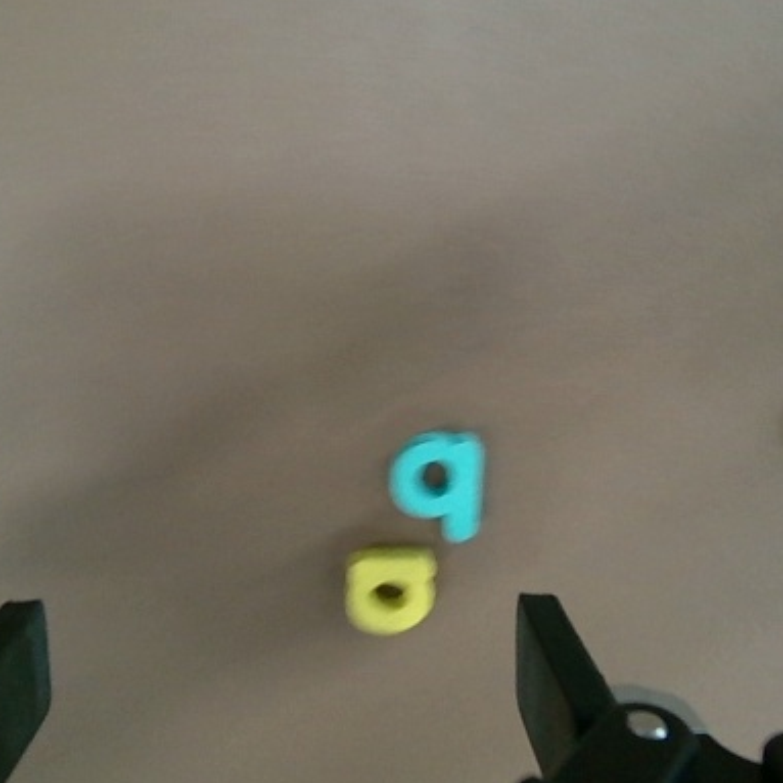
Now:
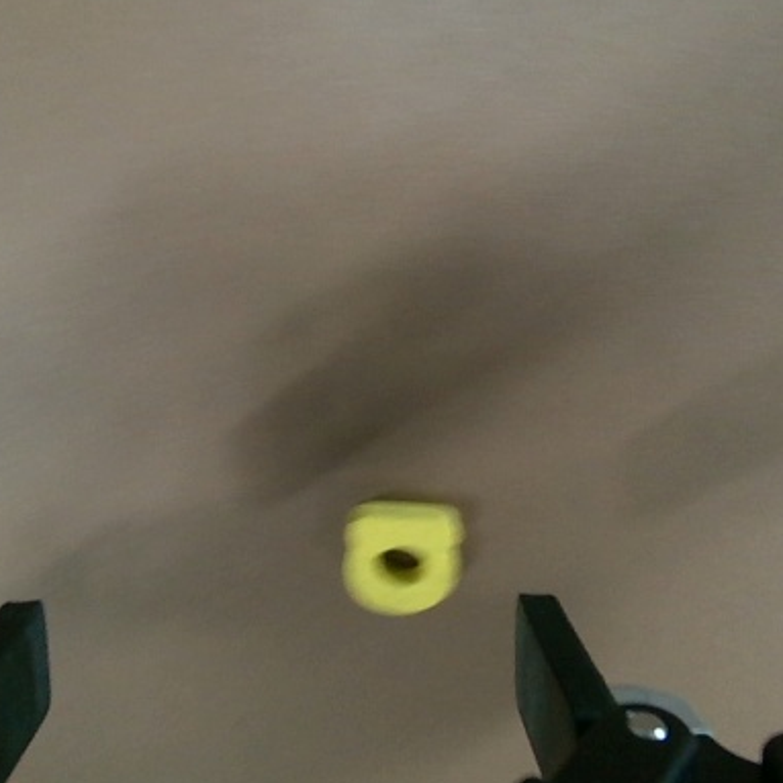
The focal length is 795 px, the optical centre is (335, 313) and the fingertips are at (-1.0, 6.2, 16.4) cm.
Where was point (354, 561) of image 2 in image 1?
[353, 595]
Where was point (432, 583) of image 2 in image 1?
[414, 608]
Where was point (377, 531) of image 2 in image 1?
[371, 571]
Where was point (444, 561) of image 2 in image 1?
[423, 590]
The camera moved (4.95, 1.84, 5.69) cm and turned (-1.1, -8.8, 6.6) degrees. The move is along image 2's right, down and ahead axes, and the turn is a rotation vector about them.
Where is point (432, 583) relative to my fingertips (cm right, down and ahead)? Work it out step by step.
Match in image 1: (414, 608)
Lens distortion: small
Without the rotation = (414, 608) rotated by (1.1, 8.8, -6.6) degrees = (573, 581)
Disparity in x = 573 - 432 = 141 px
Pixels from centre = 573 - 335 = 238 px
Depth = (focal length * move right - pixels from centre * move ahead) / disparity = (795 * 4.95 - 238 * 5.69) / 141 = (3935.25 - 1354.22) / 141 = 2581.03 / 141 = 18.3 cm
Right of the camera = (x - centre x) * depth / focal length = (432 - 335) * 18.3 / 795 = 2.2 cm
Down from the camera = (y - centre y) * depth / focal length = (583 - 313) * 18.3 / 795 = 6.2 cm
Offset = (right, down, depth) - fingertips = (2.2, 6.2, 18.3) - (-1.0, 6.2, 16.4) = (3.2, 0.0, 1.9) cm
If I closed now, would that point be between the fingertips? no
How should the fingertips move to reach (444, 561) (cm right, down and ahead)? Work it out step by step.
Match in image 1: (423, 590)
Lens distortion: small
Without the rotation = (423, 590) rotated by (1.1, 8.8, -6.6) degrees = (580, 562)
Disparity in x = 580 - 444 = 136 px
Pixels from centre = 580 - 335 = 245 px
Depth = (focal length * move right - pixels from centre * move ahead) / disparity = (795 * 4.95 - 245 * 5.69) / 136 = (3935.25 - 1394.05) / 136 = 2541.2 / 136 = 18.7 cm
Right of the camera = (x - centre x) * depth / focal length = (444 - 335) * 18.7 / 795 = 2.6 cm
Down from the camera = (y - centre y) * depth / focal length = (561 - 313) * 18.7 / 795 = 5.8 cm
Offset = (right, down, depth) - fingertips = (2.6, 5.8, 18.7) - (-1.0, 6.2, 16.4) = (3.6, -0.4, 2.3) cm
If I closed now, would that point be between the fingertips? no
